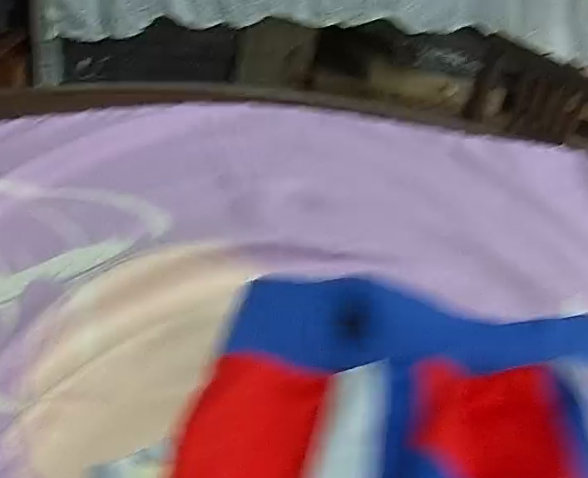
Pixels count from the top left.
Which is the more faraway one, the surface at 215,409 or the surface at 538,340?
surface at 538,340
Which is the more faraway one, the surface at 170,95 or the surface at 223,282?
surface at 170,95
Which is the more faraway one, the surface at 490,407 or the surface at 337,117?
surface at 337,117
